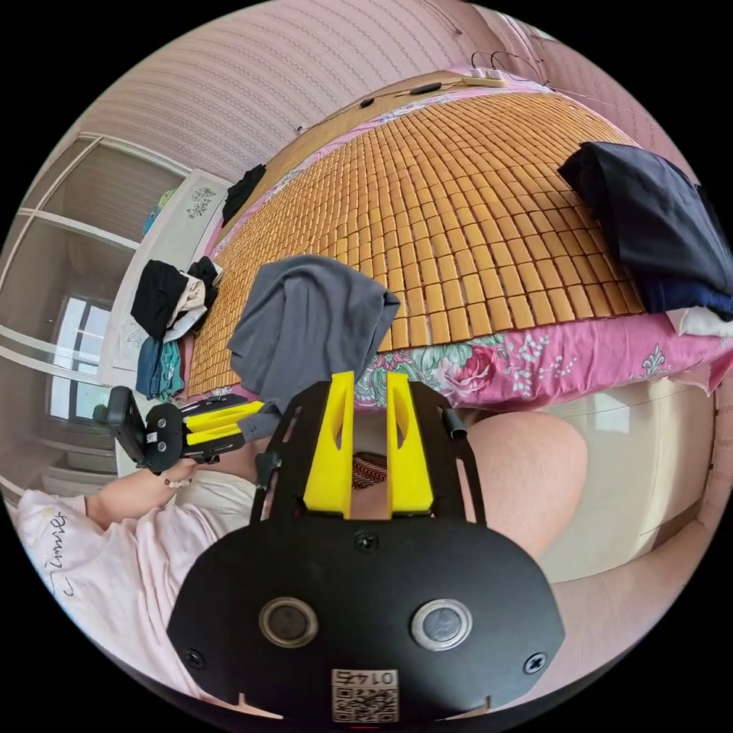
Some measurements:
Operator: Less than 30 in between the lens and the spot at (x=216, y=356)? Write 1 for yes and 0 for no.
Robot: 1
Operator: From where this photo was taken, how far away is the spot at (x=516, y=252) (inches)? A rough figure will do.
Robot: Around 8 in.
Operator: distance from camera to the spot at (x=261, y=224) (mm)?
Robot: Around 634 mm.
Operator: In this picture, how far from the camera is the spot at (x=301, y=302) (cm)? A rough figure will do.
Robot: Around 33 cm.
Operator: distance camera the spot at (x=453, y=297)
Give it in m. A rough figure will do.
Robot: Around 0.23 m.
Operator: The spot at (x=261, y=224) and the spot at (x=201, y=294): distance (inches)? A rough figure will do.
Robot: Around 14 in.
